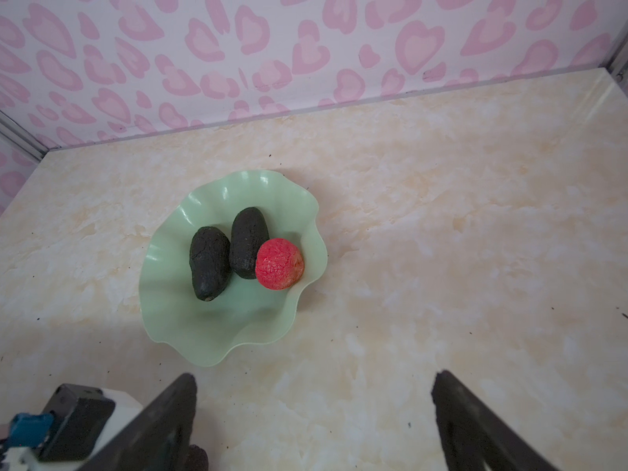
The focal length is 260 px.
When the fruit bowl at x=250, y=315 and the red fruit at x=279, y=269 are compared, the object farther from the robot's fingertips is the fruit bowl.
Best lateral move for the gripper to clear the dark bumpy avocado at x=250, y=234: right.
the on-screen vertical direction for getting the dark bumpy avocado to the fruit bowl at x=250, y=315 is down
